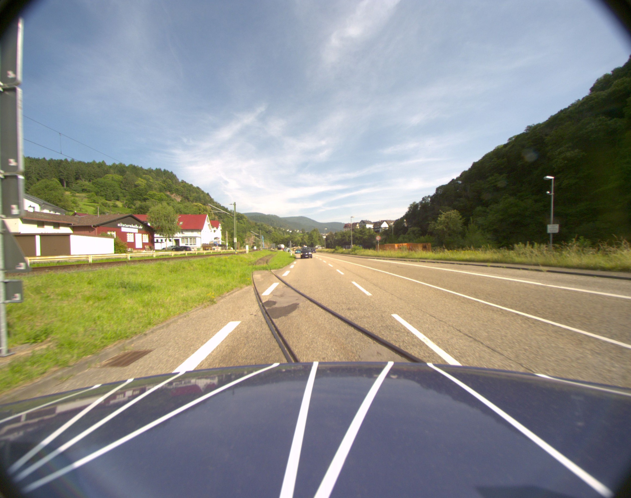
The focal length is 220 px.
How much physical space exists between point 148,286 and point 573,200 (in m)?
113

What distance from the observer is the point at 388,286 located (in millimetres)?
8814

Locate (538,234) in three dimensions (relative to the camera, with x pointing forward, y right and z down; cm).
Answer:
(7491, 7501, -572)

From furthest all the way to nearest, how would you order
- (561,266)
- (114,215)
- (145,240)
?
(145,240) → (114,215) → (561,266)

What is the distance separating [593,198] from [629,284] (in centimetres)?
9816

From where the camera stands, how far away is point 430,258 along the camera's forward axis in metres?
19.7

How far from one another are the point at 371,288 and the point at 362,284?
3.23 ft

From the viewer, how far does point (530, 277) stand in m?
9.27

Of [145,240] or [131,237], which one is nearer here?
[131,237]

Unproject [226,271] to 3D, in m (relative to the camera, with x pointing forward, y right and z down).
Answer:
(15.63, -6.40, 1.39)

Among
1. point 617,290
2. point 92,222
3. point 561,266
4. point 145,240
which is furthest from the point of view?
point 145,240

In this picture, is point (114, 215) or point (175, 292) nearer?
point (175, 292)

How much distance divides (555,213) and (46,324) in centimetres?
11246

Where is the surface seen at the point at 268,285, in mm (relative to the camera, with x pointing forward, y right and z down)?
(10823, -2364, 1644)

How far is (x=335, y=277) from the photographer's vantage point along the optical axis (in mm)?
12627

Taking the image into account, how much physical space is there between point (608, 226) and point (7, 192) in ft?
337

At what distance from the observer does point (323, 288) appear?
9595 millimetres

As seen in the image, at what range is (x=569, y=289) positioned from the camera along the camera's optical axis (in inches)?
266

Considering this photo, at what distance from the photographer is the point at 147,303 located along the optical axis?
5965 millimetres

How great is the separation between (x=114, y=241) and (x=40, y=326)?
108ft

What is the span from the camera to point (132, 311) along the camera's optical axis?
5.51m

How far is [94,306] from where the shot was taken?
5.46 m

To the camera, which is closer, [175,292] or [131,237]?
[175,292]
